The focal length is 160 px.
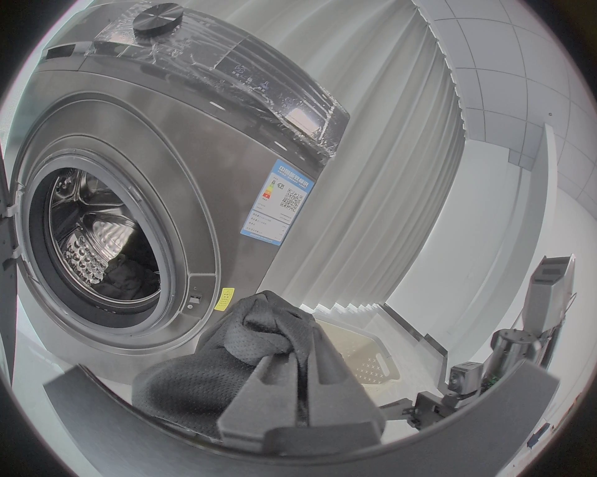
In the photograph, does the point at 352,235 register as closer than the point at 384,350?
No

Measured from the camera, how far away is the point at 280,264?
896 millimetres

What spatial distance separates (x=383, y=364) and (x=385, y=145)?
1104 mm

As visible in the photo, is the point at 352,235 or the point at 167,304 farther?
the point at 352,235

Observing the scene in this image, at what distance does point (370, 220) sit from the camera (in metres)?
1.01

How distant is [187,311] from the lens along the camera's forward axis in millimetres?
229

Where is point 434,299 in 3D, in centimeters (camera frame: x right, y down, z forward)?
(170.8, 77.8, 156.8)

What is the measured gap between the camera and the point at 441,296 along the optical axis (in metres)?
1.51

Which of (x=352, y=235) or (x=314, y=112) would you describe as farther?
(x=352, y=235)

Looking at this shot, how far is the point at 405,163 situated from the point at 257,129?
1.17m

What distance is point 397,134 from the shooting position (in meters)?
0.79

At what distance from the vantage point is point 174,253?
0.618 feet

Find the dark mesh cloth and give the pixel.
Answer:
(249,354)

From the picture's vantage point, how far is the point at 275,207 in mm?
218

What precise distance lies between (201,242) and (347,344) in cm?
71.2

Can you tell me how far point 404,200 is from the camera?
1111 millimetres

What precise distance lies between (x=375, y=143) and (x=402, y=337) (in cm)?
194.0

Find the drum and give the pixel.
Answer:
(128, 279)

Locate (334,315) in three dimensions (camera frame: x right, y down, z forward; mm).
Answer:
(306, 663, 1281)
